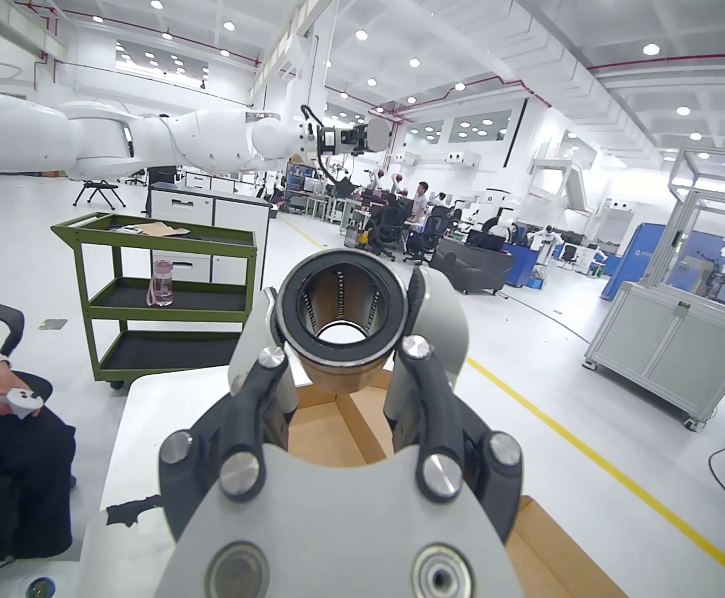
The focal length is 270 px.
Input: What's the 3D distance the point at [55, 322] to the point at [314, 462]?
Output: approx 2.03 meters
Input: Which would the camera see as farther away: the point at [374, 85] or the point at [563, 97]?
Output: The point at [374, 85], it's more distant.
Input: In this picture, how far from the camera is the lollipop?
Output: I don't see a lollipop.
